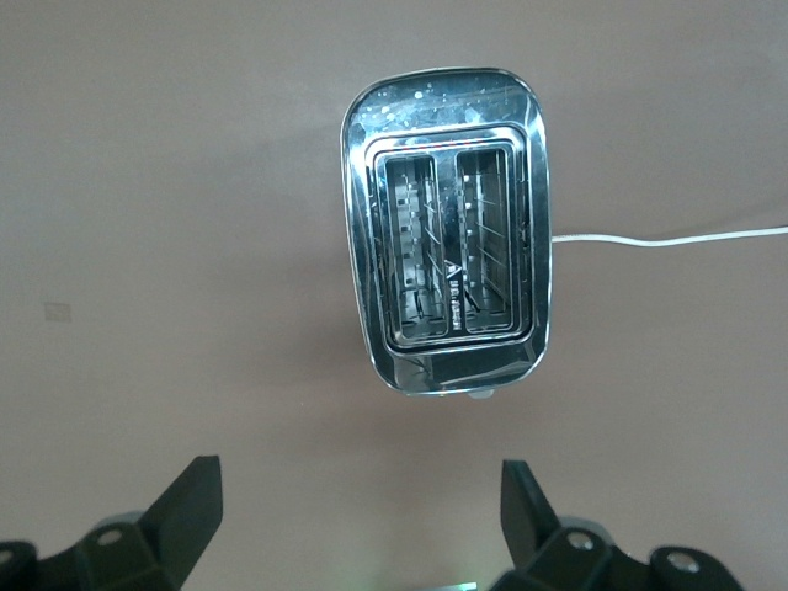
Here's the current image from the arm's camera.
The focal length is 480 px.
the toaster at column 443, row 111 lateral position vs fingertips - 1.8 inches to the right
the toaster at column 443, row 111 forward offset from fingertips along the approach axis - 7.7 inches
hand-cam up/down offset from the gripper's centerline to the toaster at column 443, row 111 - 6.7 inches up
